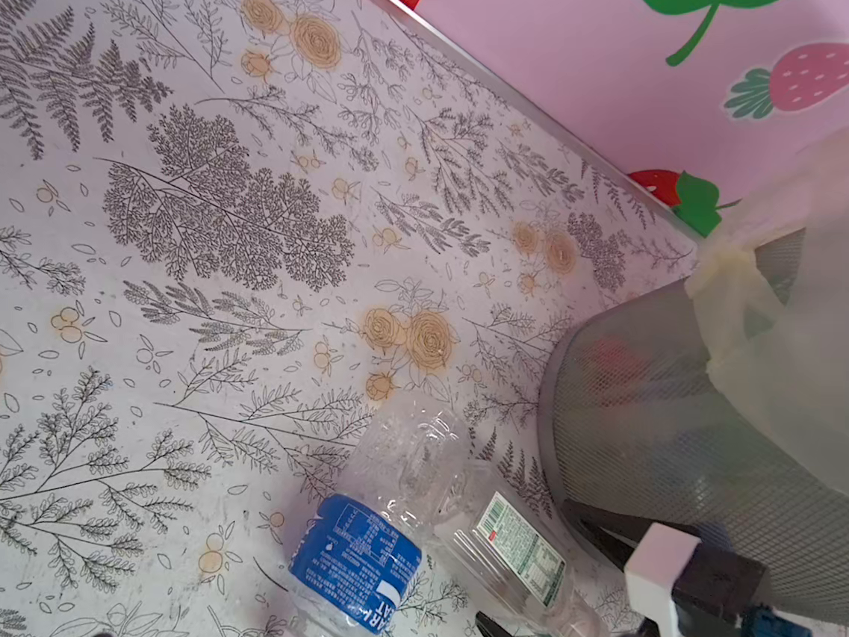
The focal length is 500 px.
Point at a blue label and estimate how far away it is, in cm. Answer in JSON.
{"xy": [358, 562], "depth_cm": 25.4}
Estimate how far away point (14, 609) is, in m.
0.237
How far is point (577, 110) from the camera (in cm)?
49.5
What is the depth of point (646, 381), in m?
0.325
